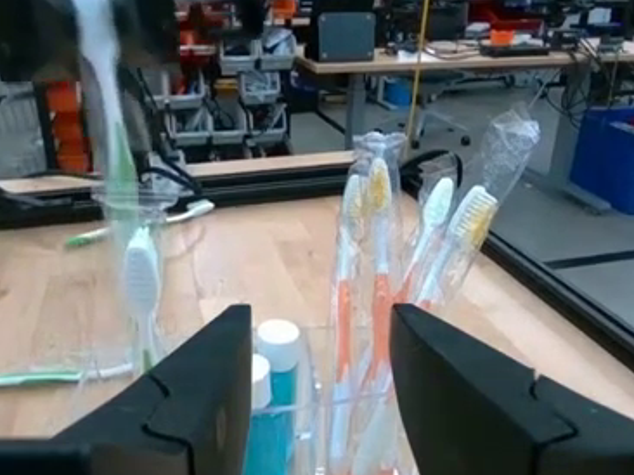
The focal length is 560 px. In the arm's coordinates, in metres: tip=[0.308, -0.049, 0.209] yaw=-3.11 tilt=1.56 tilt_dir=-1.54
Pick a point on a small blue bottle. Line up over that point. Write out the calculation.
Small blue bottle: at (276, 331)
Going straight down, the gripper lands: below the picture
Gap right in the picture ≈ -0.011 m
Gap up in the picture ≈ 0.170 m
Picture right, in the arm's axes = (cos(yaw), sin(yaw)) = (cos(-3.11), sin(-3.11)) = (-1.000, -0.032)
Picture up, in the arm's axes = (-sin(yaw), cos(yaw)) = (0.032, -1.000)
Move = gap right × picture right + gap up × picture up = -0.011 × (-1.000, -0.032) + 0.170 × (0.032, -1.000) = (0.016, -0.170) m
Goal = tip + move = (0.308, -0.049) + (0.016, -0.170) = (0.324, -0.219) m
Length of the move = √(0.016² + (-0.170)²) = 0.171 m
Already lined up (within 0.02 m)? 0.171 ≥ 0.02, so no
